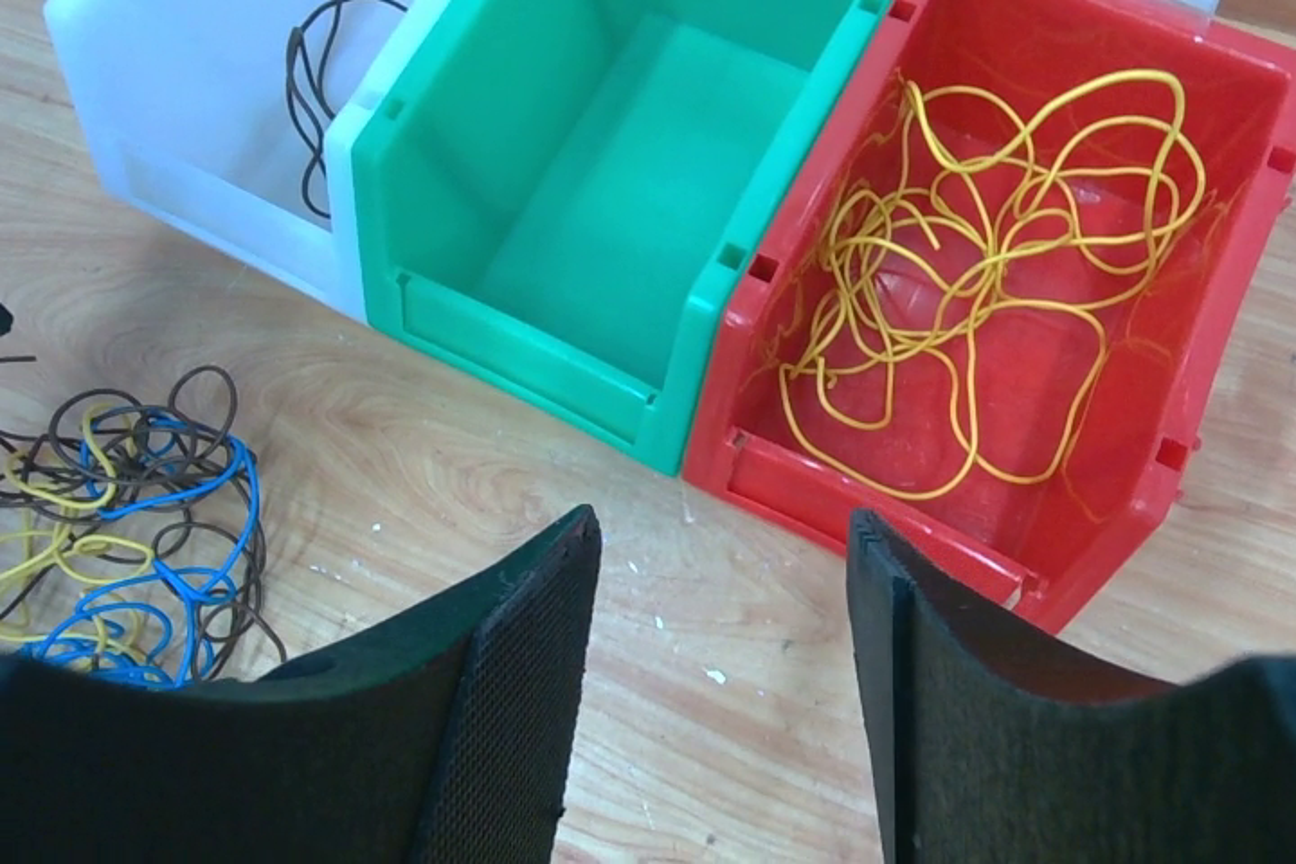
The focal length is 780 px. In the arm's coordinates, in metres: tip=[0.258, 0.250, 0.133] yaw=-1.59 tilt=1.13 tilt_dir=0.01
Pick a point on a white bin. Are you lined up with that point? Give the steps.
White bin: at (171, 63)
Spot straight below the gripper: (764, 577)
Offset right in the picture ≈ -0.209 m
Offset up in the picture ≈ 0.178 m
Picture right, in the arm's axes = (cos(yaw), sin(yaw)) = (cos(-1.59), sin(-1.59)) = (-0.019, -1.000)
Picture up, in the arm's axes = (-sin(yaw), cos(yaw)) = (1.000, -0.019)
Move = offset right * picture right + offset up * picture up = -0.209 * (-0.019, -1.000) + 0.178 * (1.000, -0.019) = (0.182, 0.206) m
Goal = tip + move = (0.258, 0.250) + (0.182, 0.206) = (0.440, 0.456) m
Distance to move = sqrt(0.182^2 + 0.206^2) = 0.275 m
Lined up (within 0.02 m)? 0.275 >= 0.02, so no
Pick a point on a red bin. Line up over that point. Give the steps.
Red bin: at (1030, 539)
Spot straight below the gripper: (764, 577)
Offset right in the picture ≈ 0.087 m
Offset up in the picture ≈ 0.011 m
Picture right, in the arm's axes = (cos(yaw), sin(yaw)) = (cos(-1.59), sin(-1.59)) = (-0.019, -1.000)
Picture up, in the arm's axes = (-sin(yaw), cos(yaw)) = (1.000, -0.019)
Move = offset right * picture right + offset up * picture up = 0.087 * (-0.019, -1.000) + 0.011 * (1.000, -0.019) = (0.009, -0.087) m
Goal = tip + move = (0.258, 0.250) + (0.009, -0.087) = (0.267, 0.163) m
Distance to move = sqrt(0.009^2 + (-0.087)^2) = 0.087 m
Lined up to begin with (within 0.02 m)? 0.087 >= 0.02, so no
